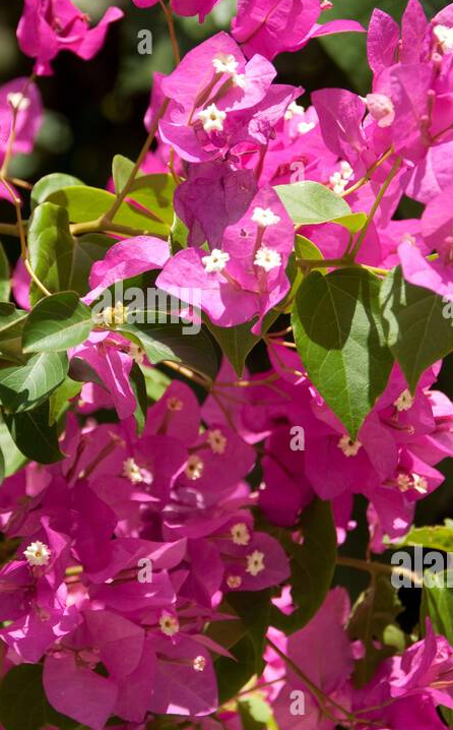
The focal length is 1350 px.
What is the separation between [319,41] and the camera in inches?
32.7

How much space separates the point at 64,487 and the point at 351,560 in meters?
0.15

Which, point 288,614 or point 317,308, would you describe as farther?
point 288,614

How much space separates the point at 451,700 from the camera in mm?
543

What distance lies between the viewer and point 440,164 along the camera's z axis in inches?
17.9

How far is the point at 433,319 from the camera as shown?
0.45m

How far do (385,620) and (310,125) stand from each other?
0.22 meters

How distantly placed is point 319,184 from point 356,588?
0.45 metres

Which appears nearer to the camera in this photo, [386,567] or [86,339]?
[86,339]

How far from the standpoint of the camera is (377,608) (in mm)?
610

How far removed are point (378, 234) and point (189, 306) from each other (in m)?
0.08

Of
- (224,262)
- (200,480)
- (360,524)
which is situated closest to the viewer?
(224,262)

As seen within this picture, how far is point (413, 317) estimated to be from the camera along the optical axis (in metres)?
0.45

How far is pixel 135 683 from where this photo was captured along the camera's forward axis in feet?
1.69

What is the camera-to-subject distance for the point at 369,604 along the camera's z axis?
24.0 inches

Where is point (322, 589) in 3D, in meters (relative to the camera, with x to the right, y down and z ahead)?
(0.04, 0.09, 0.58)

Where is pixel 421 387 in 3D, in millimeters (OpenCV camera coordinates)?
(75, 9, 526)

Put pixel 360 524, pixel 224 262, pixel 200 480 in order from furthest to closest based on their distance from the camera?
pixel 360 524, pixel 200 480, pixel 224 262

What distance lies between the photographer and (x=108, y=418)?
62 cm

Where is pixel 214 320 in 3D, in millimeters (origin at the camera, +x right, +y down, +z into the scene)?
(-4, -15, 448)

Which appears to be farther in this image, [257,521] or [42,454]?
[257,521]

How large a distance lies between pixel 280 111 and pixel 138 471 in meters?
0.16

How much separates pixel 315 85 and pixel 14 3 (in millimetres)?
371
